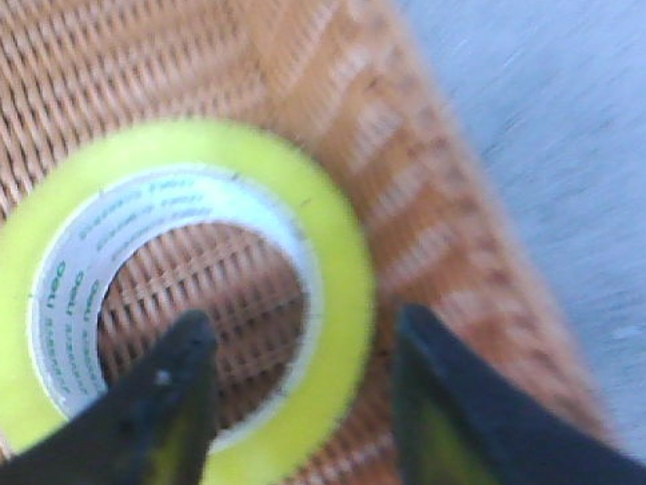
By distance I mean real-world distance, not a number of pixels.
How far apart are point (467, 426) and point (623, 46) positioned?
0.808 ft

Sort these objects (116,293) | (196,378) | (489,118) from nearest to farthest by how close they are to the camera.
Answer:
1. (196,378)
2. (116,293)
3. (489,118)

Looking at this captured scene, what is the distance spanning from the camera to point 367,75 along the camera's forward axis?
206 millimetres

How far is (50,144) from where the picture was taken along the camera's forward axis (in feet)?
0.818

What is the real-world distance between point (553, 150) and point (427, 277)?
0.306ft

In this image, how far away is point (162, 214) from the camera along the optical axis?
0.721ft

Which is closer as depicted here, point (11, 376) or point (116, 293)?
point (11, 376)

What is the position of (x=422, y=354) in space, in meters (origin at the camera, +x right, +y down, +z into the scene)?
(0.014, 0.016, 0.095)

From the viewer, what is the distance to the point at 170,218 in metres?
0.225

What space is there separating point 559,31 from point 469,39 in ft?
0.123

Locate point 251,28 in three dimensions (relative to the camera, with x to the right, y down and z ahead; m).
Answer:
(-0.028, -0.085, 0.256)

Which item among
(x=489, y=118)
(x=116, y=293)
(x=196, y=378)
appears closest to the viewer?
(x=196, y=378)

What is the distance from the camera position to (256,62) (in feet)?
0.848

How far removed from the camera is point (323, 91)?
22.8 cm

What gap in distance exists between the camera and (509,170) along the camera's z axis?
0.859 feet

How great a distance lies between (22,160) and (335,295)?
141 millimetres

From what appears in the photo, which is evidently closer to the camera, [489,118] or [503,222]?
[503,222]

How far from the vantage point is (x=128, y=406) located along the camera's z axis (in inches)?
3.13

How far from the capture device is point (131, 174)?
0.193m

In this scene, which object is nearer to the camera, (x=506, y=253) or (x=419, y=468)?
(x=419, y=468)

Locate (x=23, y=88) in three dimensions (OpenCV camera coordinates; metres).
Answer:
(-0.118, -0.060, 0.253)

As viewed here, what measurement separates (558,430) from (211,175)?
0.459 feet

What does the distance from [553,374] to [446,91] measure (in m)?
0.133
